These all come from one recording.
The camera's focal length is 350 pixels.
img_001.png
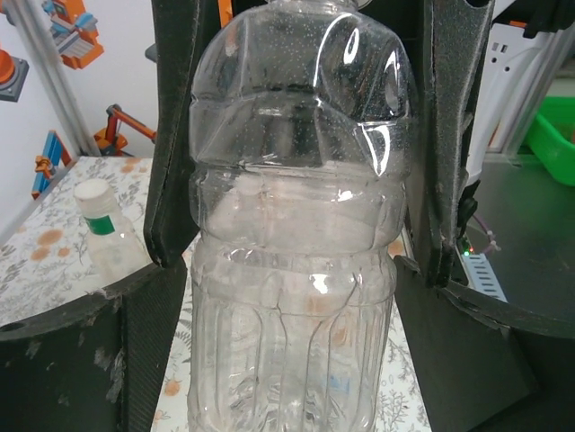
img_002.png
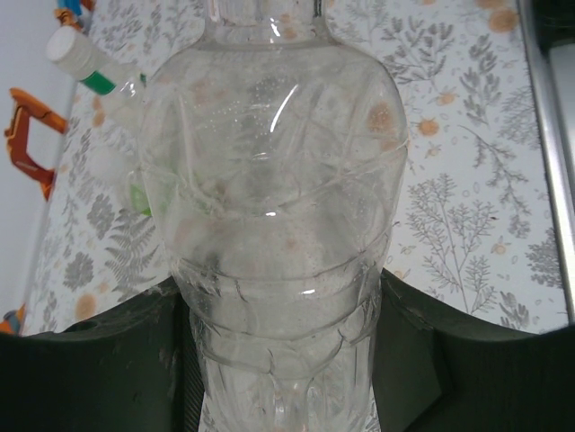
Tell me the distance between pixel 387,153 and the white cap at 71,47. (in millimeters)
326
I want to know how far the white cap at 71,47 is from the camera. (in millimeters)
325
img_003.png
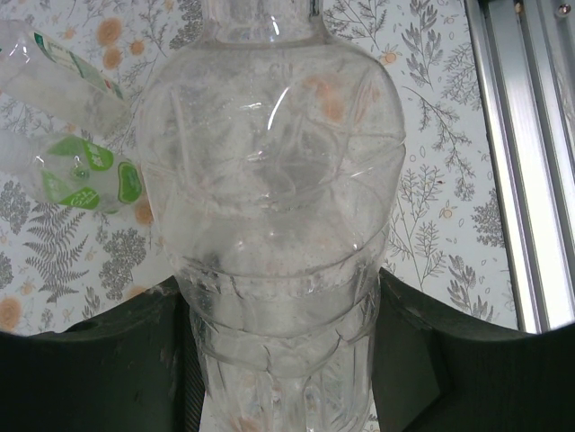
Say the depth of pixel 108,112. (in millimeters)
416
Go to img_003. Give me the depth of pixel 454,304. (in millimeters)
318
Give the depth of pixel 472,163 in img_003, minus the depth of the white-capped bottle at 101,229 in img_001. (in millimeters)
-89
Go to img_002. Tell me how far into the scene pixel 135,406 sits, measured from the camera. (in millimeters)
70
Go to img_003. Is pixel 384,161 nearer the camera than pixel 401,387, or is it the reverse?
pixel 401,387
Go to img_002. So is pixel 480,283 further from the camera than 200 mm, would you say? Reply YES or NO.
YES
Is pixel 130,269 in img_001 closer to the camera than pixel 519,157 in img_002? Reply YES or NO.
NO
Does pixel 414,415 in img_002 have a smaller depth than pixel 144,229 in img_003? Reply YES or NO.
YES
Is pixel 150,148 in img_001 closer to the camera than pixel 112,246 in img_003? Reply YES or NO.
NO
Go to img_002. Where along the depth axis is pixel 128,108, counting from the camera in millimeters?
395
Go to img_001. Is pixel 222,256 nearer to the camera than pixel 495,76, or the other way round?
pixel 222,256
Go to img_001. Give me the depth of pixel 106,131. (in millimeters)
861
